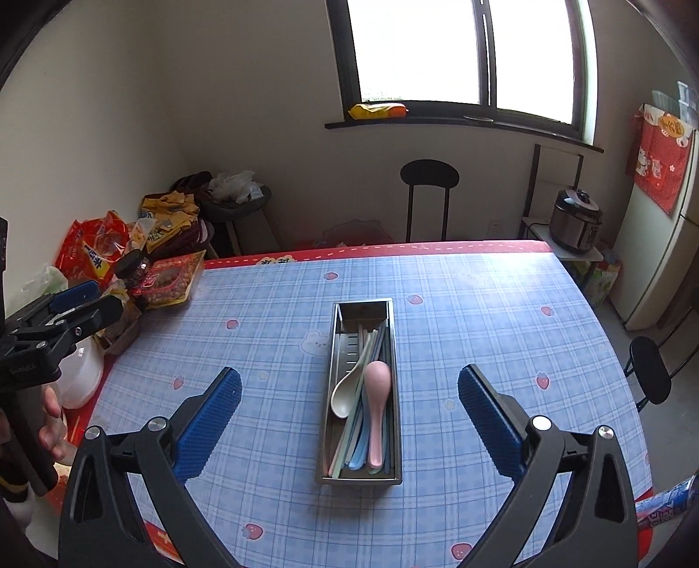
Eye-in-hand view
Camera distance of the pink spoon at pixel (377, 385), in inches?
Approximately 13.0 in.
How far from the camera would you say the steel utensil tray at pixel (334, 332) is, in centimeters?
About 40.1 cm from the camera.
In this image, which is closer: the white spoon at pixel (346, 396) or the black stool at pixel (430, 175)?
Looks like the white spoon.
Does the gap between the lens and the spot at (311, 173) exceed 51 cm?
Yes.
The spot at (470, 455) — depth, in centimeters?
The spot at (470, 455) sits about 27.0 cm away.
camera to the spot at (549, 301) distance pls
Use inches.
I'd estimate 16.8 in.
